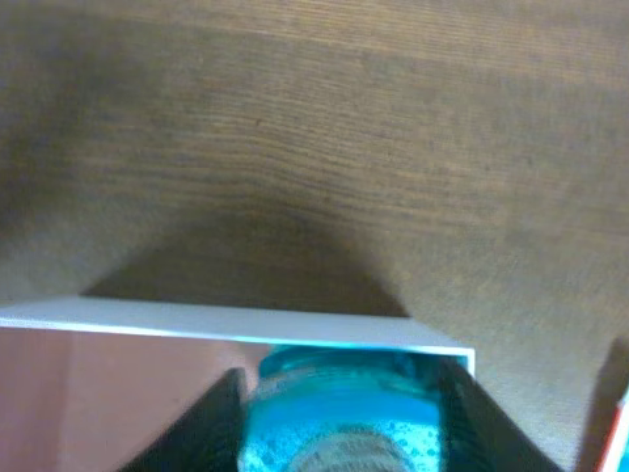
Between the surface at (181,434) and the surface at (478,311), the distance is 212 millimetres.
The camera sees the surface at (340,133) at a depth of 250 millimetres.
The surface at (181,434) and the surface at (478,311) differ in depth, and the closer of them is the surface at (181,434).
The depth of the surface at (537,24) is 257 millimetres.
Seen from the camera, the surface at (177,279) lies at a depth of 243 millimetres.
